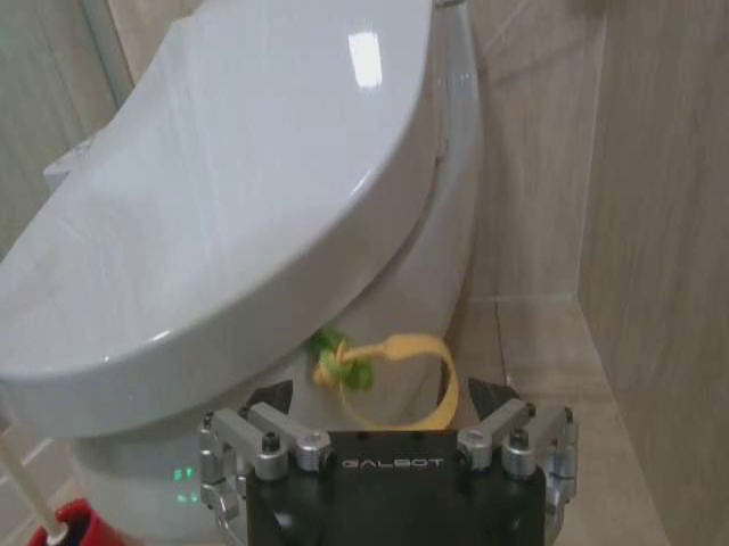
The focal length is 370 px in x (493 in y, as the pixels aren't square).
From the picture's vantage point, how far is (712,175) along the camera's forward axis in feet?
1.34

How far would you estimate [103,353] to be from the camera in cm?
20.4

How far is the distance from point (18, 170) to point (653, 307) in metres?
1.18

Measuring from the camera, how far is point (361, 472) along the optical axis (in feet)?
0.43

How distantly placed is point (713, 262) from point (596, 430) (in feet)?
1.03

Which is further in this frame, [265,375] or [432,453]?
[265,375]

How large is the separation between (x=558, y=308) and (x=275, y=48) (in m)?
0.76

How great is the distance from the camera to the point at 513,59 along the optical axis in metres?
0.75

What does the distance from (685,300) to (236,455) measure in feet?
1.80

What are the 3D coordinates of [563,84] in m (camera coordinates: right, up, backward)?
(0.397, 0.297, -0.741)

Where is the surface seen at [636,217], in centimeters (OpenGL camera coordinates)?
(43.2, 7.4, -58.6)

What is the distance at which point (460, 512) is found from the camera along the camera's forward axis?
11.8 cm

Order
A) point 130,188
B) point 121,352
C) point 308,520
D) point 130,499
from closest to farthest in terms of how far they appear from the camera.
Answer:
point 308,520 < point 121,352 < point 130,499 < point 130,188

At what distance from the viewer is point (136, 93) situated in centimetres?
44.4

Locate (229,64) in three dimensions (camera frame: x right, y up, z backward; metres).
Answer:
(-0.150, 0.175, -0.397)

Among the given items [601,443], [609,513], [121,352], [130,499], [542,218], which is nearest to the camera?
[121,352]

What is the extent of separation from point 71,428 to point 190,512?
0.270 ft

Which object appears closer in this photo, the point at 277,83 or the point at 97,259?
the point at 97,259

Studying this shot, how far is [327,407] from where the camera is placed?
0.26 m

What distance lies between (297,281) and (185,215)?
111 millimetres

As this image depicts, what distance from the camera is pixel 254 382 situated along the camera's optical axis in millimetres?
228

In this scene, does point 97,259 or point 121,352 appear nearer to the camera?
point 121,352

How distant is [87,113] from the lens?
904 millimetres
